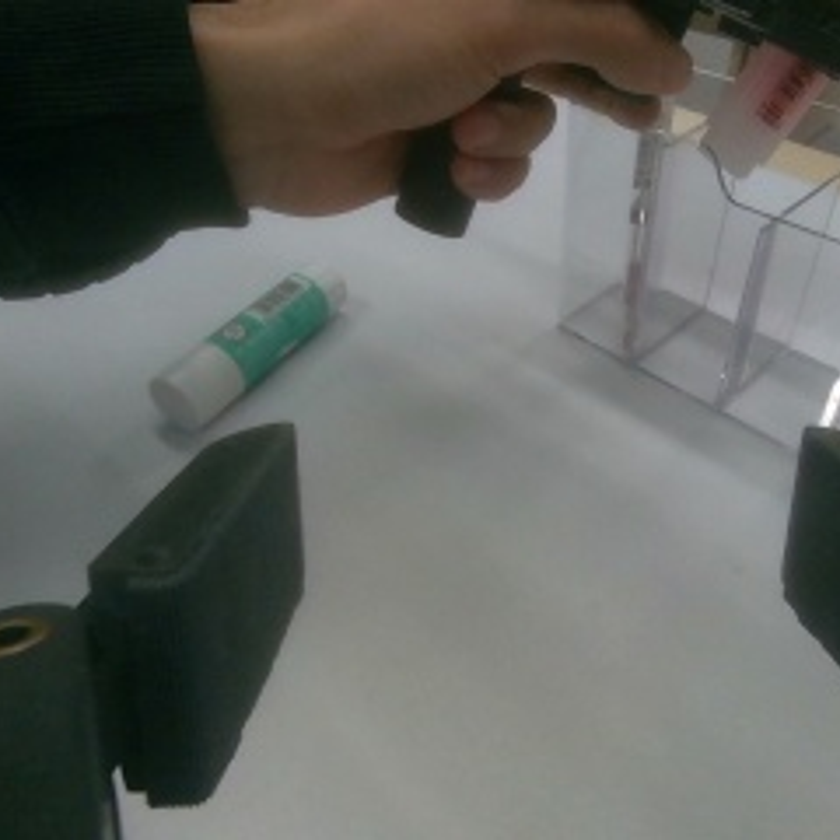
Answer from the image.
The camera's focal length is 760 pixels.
> Am I right that the glue stick @ (225, 365) is wider than 0.01 metres? Yes or no?
yes
> What's the distance to the glue stick @ (225, 365) from the camera position (m)? Round it.
0.29
